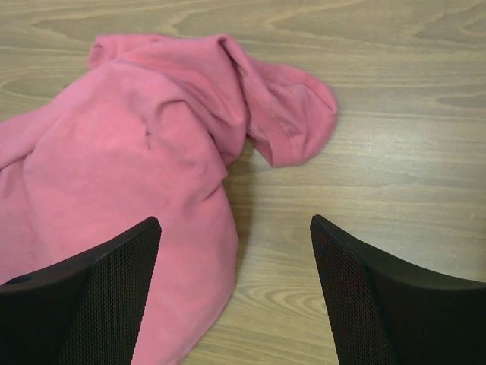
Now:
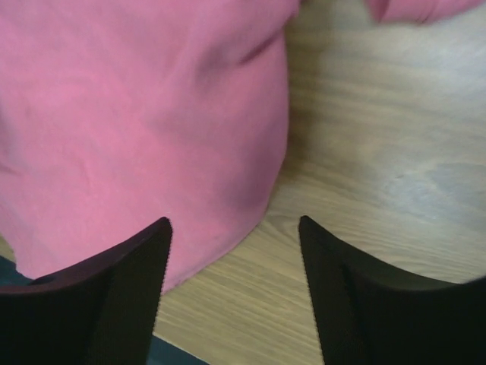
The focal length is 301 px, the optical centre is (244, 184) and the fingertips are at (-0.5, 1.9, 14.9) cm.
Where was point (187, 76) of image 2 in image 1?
[175, 207]
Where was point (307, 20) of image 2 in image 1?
[237, 169]
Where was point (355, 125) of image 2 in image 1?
[276, 220]
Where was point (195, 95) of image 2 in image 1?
[183, 218]
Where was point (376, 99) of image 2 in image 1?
[283, 204]
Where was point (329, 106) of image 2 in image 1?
[260, 212]
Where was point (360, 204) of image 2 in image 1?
[292, 268]
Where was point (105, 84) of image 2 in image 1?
[122, 218]
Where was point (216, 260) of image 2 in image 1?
[207, 331]
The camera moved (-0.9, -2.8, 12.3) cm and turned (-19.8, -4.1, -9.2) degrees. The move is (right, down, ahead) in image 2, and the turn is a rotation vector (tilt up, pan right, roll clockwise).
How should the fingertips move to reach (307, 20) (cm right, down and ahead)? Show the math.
In image 1: (237, 169)
Lens distortion: small
With the camera's turn undone = (237, 169) rotated by (19.8, 4.1, 9.2) degrees = (271, 60)
Parallax in y = 60 - 20 = 40 px
Pixels from centre = 60 - 184 = -124 px
Depth = (focal length × move down - pixels from centre × move ahead) / parallax = (301 × (-2.8) - (-124) × 12.3) / 40 = (-842.8 - (-1525.2)) / 40 = 682.4 / 40 = 17.1 cm
Right of the camera ≈ 3.7 cm
Down from the camera ≈ -9.4 cm
Offset = (right, down, depth) - fingertips = (3.7, -9.4, 17.1) - (-0.5, 1.9, 14.9) = (4.2, -11.3, 2.2) cm
If I closed now, would that point be between the fingertips? no
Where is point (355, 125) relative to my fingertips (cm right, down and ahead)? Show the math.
In image 1: (276, 220)
Lens distortion: small
With the camera's turn undone = (276, 220) rotated by (19.8, 4.1, 9.2) degrees = (301, 122)
Parallax in x = 301 - 355 = -54 px
Pixels from centre = 301 - 244 = 57 px
Depth = (focal length × move right - pixels from centre × move ahead) / parallax = (301 × (-0.9) - 57 × 12.3) / (-54) = (-270.9 - 701.1) / (-54) = -972 / (-54) = 18.0 cm
Right of the camera = (x - centre x) × depth / focal length = (355 - 244) × 18.0 / 301 = 6.6 cm
Down from the camera = (y - centre y) × depth / focal length = (125 - 184) × 18.0 / 301 = -3.5 cm
Offset = (right, down, depth) - fingertips = (6.6, -3.5, 18.0) - (-0.5, 1.9, 14.9) = (7.1, -5.4, 3.1) cm
If I closed now, would that point be between the fingertips? no
